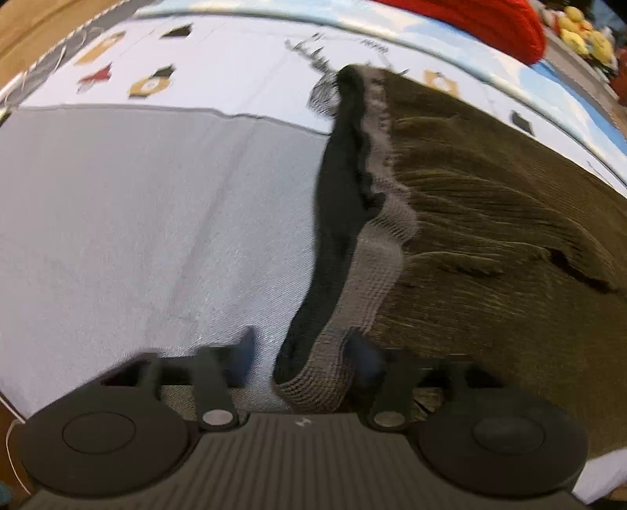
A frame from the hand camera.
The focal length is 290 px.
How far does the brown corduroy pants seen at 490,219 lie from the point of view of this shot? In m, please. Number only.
0.22

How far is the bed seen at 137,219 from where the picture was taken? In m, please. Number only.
0.21

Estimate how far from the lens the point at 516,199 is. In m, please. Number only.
0.23

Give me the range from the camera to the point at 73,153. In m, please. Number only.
0.23

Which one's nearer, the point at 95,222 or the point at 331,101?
point at 95,222

